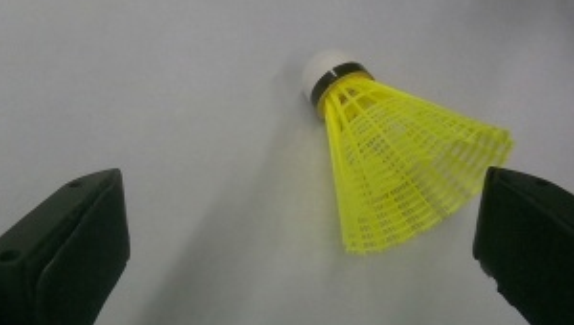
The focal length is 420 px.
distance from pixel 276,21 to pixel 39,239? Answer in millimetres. About 163 millimetres
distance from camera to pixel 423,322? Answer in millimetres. About 159 millimetres
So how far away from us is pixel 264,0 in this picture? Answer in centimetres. About 20.5 centimetres
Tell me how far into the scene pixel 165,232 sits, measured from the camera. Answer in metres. About 0.149 metres
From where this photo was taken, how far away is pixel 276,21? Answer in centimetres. About 20.1 centimetres
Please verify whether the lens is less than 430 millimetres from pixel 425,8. Yes
